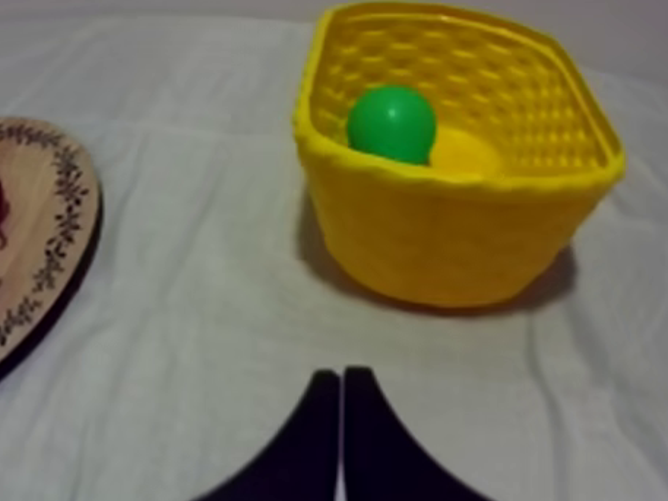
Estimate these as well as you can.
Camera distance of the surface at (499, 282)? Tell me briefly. It's 31.1 centimeters away.
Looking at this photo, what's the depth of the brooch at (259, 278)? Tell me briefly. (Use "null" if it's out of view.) null
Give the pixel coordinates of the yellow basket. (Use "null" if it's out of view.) (442, 243)
